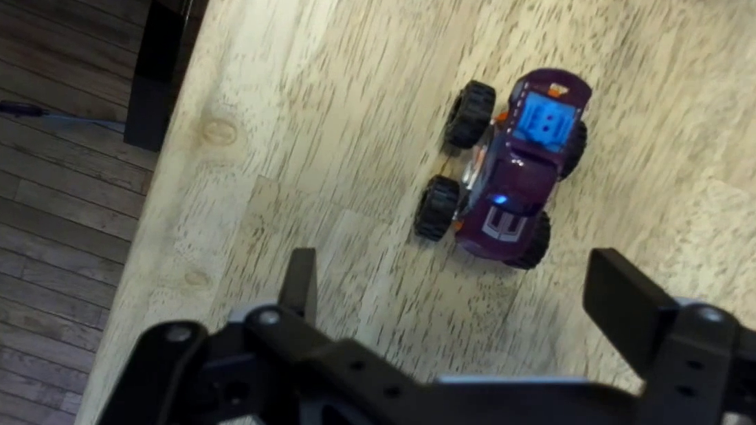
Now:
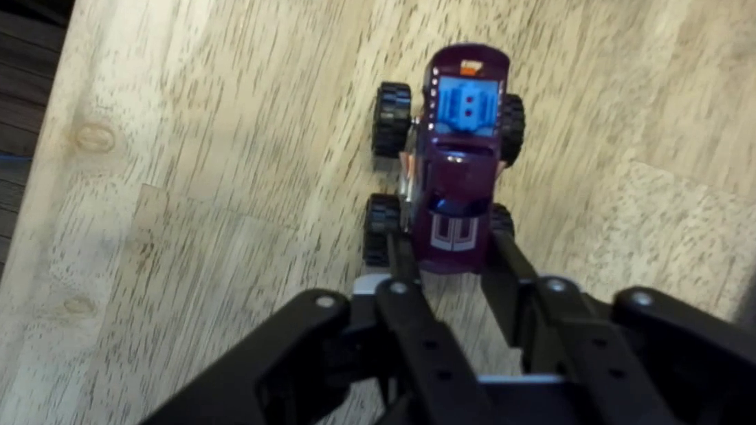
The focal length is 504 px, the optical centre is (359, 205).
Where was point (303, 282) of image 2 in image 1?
[392, 271]
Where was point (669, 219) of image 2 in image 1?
[740, 235]
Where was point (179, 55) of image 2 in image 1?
[298, 61]
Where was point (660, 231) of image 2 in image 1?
[731, 246]
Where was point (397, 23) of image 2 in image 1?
[498, 39]
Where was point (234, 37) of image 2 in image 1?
[347, 46]
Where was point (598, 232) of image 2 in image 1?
[671, 244]
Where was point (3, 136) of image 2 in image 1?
[68, 98]
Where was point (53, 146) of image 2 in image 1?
[183, 137]
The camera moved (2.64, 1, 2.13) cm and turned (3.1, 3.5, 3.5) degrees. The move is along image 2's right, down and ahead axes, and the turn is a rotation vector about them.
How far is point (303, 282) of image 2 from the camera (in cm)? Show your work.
Same point in image 1: (392, 271)
Lens distortion: small
Corrected for the turn = (392, 271) rotated by (-3.1, -3.5, -3.5) degrees = (366, 298)
Parallax in x = 366 - 303 = 63 px
Pixels from centre = 366 - 359 = 7 px
Depth = (focal length * move right - pixels from centre * move ahead) / parallax = (504 * 2.64 - 7 * 2.13) / 63 = (1330.56 - 14.91) / 63 = 1315.65 / 63 = 20.9 cm
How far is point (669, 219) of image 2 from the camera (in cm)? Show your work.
Same point in image 1: (740, 235)
Lens distortion: small
Corrected for the turn = (740, 235) rotated by (-3.1, -3.5, -3.5) degrees = (697, 239)
Parallax in x = 697 - 669 = 28 px
Pixels from centre = 697 - 359 = 338 px
Depth = (focal length * move right - pixels from centre * move ahead) / parallax = (504 * 2.64 - 338 * 2.13) / 28 = (1330.56 - 719.94) / 28 = 610.62 / 28 = 21.8 cm
